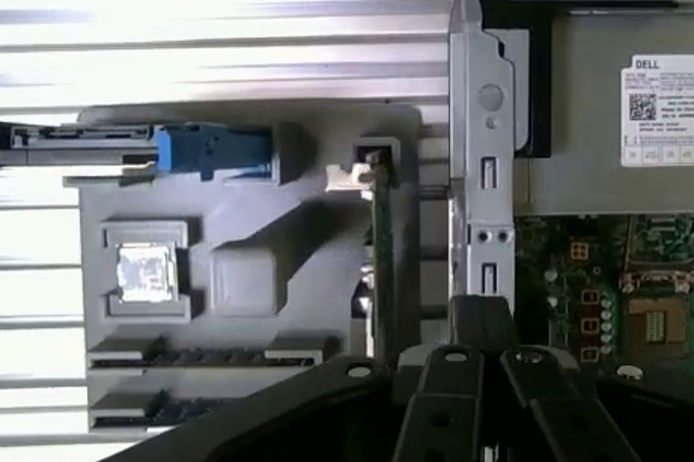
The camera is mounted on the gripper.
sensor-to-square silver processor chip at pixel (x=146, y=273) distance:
36.5 centimeters
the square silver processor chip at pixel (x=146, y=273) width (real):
3.6 centimeters
